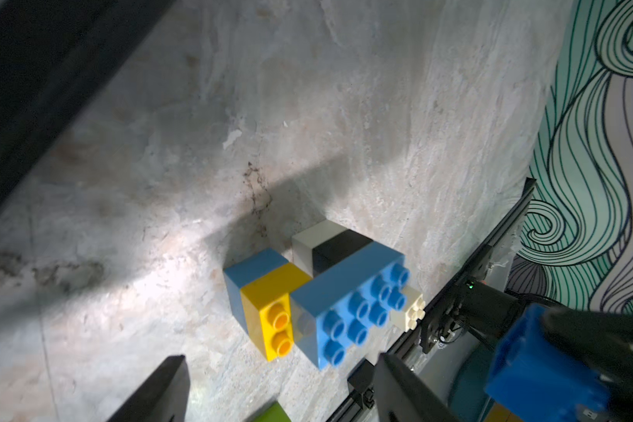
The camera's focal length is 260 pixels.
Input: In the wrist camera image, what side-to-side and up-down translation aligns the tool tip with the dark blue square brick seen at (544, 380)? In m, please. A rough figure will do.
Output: About 0.10m to the right and 0.01m down.
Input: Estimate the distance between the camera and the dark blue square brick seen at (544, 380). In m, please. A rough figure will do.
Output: The depth is 0.10m.
